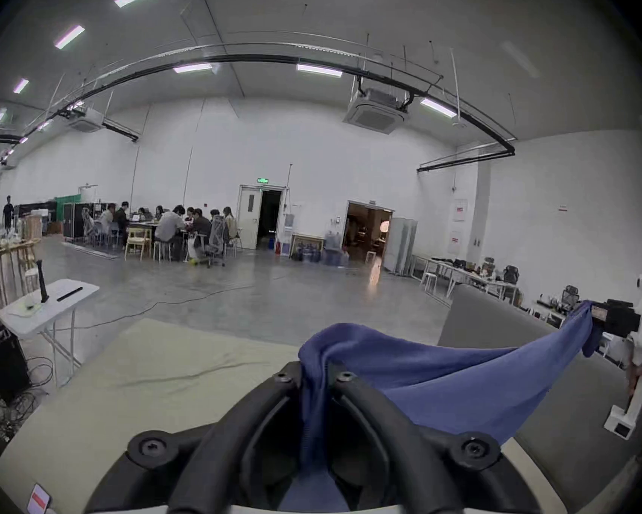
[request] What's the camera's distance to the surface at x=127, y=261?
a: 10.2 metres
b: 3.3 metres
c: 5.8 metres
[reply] b
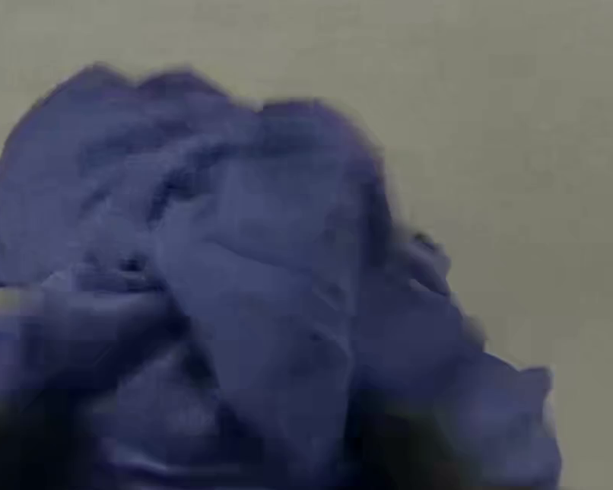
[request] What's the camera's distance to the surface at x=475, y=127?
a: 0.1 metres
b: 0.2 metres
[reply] b
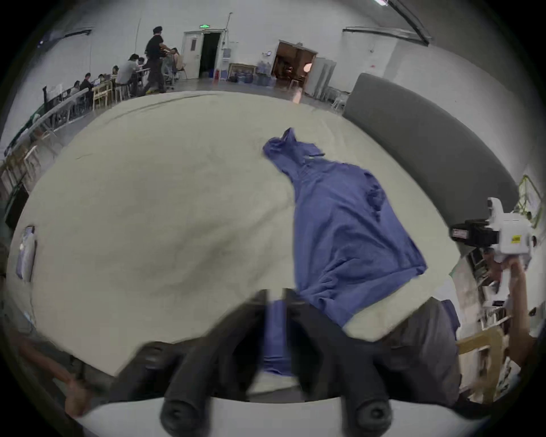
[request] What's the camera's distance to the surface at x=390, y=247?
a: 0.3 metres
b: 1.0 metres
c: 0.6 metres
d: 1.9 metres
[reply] a
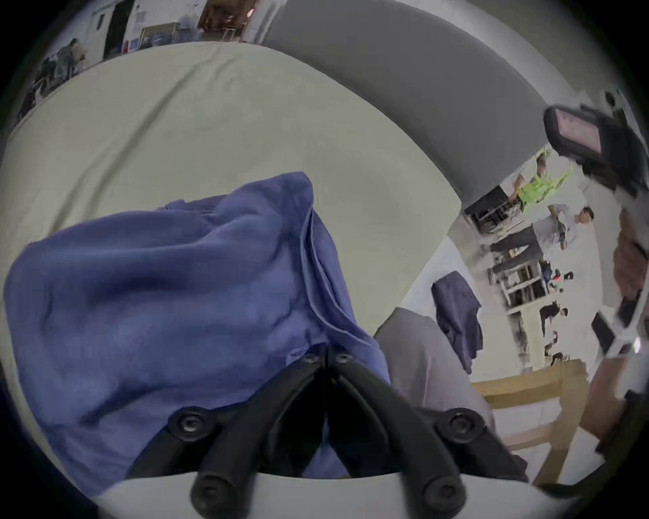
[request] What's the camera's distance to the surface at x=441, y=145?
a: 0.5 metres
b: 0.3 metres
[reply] a
